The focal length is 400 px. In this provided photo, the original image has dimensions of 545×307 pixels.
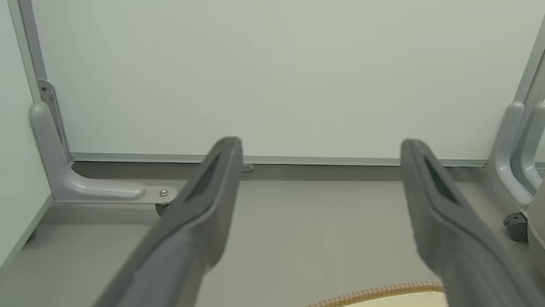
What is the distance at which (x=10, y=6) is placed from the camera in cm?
56.7

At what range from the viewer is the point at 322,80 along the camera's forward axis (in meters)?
0.78

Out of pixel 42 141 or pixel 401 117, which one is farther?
pixel 401 117

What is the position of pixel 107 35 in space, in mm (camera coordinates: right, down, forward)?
(-290, -209, 712)

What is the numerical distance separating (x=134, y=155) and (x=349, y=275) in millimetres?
496

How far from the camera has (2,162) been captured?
57.9cm

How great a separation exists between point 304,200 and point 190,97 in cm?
32.7

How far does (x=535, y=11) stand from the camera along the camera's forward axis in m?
0.71

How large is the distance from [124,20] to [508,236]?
848mm

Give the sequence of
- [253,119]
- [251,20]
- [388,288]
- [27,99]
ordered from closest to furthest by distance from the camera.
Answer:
1. [388,288]
2. [27,99]
3. [251,20]
4. [253,119]

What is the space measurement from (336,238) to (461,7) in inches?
19.90

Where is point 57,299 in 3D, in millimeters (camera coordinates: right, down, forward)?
(-337, 229, 658)

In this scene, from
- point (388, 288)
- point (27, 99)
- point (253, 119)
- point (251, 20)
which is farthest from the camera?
point (253, 119)

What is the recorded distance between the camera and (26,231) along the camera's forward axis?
65.3 cm

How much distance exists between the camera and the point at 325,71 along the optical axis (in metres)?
0.77

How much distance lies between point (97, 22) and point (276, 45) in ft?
1.03

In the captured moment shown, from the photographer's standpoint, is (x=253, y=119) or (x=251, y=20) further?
(x=253, y=119)

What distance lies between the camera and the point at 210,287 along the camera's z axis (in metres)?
0.68

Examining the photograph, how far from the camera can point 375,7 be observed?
70.2 cm

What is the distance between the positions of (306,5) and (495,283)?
2.269 ft

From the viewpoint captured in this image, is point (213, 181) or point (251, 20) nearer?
point (213, 181)

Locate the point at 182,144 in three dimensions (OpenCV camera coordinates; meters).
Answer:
(-0.184, -0.020, 0.843)

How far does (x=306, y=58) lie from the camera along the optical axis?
29.54 inches
